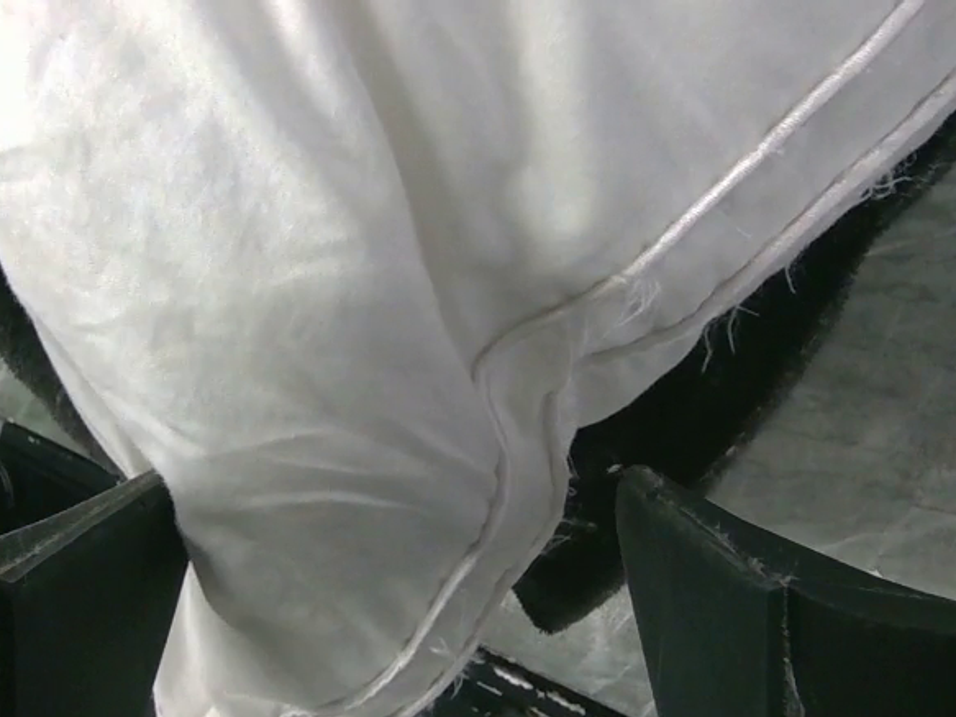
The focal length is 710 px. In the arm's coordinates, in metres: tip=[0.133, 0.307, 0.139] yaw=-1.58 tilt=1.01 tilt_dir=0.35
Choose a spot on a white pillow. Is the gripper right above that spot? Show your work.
White pillow: at (381, 222)
Spot straight below the gripper: (408, 479)
Error right in the image: about 0.022 m, after correcting for the viewing angle (in raw pixels, the point is left of the landing spot)
Error up in the image: about 0.040 m
Image right, in the arm's axes = (cos(yaw), sin(yaw)) = (cos(-1.58), sin(-1.58)) = (-0.009, -1.000)
Image up, in the arm's axes = (-sin(yaw), cos(yaw)) = (1.000, -0.009)
Move = error right * image right + error up * image up = 0.022 * (-0.009, -1.000) + 0.040 * (1.000, -0.009) = (0.040, -0.022) m
Target = tip + move = (0.133, 0.307) + (0.040, -0.022) = (0.173, 0.285) m
Distance to move = sqrt(0.040^2 + (-0.022)^2) = 0.046 m
Lined up (within 0.02 m)? 0.046 >= 0.02, so no
